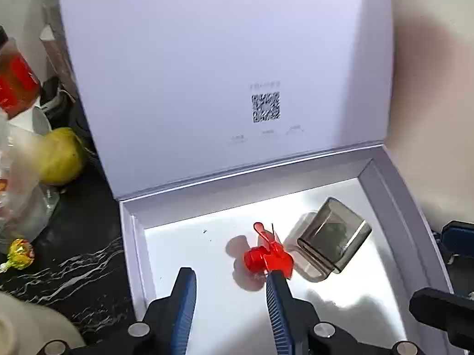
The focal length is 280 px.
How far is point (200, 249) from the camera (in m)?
0.231
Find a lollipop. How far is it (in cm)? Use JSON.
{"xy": [19, 256], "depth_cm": 20.4}
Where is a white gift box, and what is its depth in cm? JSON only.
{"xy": [134, 260], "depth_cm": 18.2}
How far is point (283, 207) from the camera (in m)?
0.248
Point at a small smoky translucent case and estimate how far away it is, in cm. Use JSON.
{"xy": [330, 244], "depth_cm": 20.1}
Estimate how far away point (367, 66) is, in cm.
17.1
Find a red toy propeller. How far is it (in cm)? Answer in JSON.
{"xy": [267, 256], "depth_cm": 20.5}
